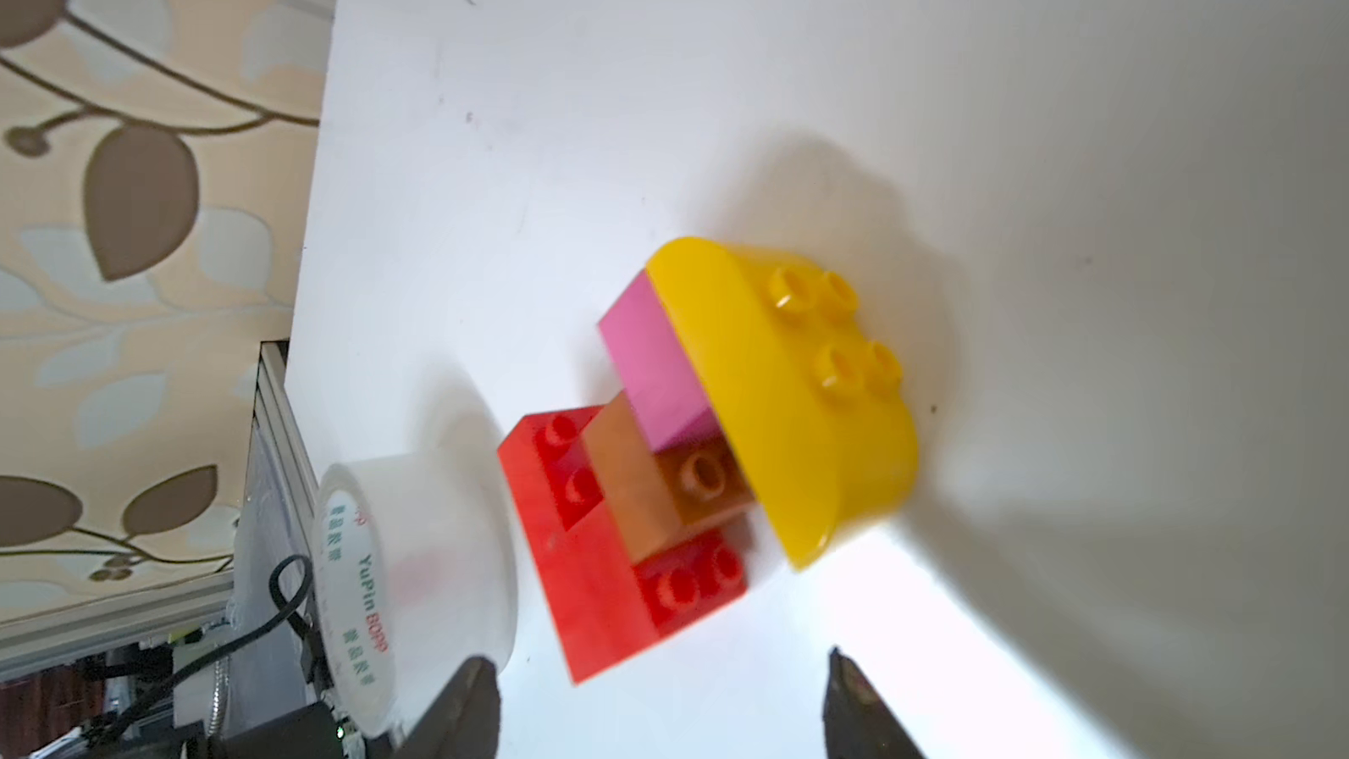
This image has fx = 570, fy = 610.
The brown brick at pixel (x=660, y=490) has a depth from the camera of 11.2 cm.
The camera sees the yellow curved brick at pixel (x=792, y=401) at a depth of 9.1 cm.
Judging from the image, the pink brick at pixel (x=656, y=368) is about 3.0 cm long.
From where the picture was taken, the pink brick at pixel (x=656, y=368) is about 10.9 cm away.
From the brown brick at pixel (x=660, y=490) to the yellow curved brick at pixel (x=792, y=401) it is 3.4 cm.
